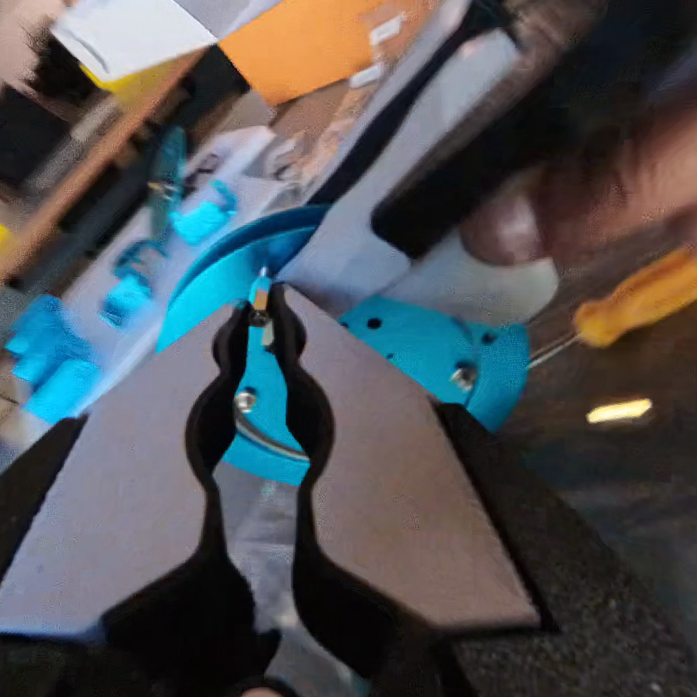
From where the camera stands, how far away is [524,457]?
210mm

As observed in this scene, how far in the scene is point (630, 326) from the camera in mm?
213

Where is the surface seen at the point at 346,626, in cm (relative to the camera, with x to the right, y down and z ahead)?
(-0.1, 3.5, 7.2)

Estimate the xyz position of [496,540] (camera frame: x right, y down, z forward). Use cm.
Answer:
(1.8, 2.5, 7.7)

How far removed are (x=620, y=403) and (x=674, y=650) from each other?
148 mm

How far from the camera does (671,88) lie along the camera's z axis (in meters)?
0.113

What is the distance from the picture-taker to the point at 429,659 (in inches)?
2.45

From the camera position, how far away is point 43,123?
2.089 m

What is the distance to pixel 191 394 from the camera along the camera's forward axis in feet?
0.309

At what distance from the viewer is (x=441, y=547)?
0.074m

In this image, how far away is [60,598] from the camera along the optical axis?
62 millimetres

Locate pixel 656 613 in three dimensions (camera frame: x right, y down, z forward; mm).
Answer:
(34, 30, 70)

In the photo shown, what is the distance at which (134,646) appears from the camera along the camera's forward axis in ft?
0.202
